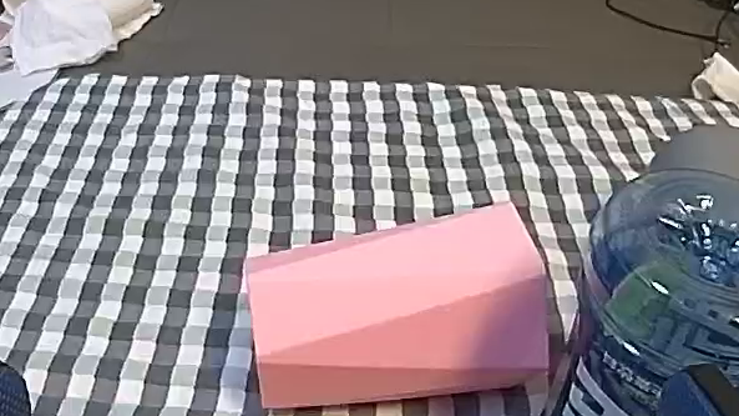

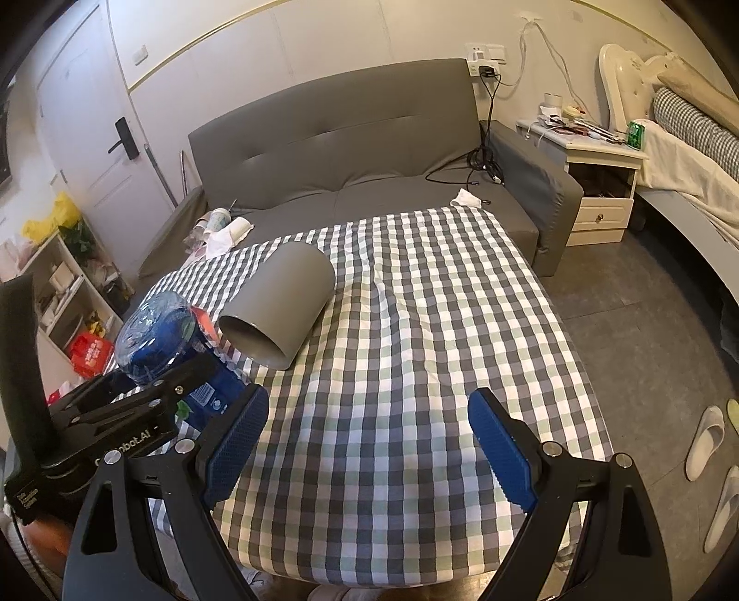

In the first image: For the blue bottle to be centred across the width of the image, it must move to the left.
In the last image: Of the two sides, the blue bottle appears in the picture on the left.
